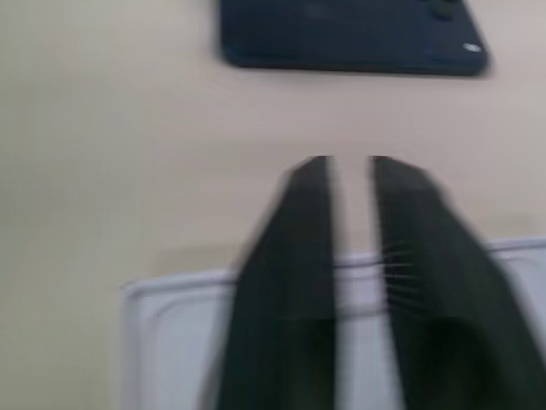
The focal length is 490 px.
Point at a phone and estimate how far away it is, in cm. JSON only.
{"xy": [285, 20], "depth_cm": 25.3}
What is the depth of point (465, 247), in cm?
7.0
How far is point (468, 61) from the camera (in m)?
0.262
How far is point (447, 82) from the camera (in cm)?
26.6
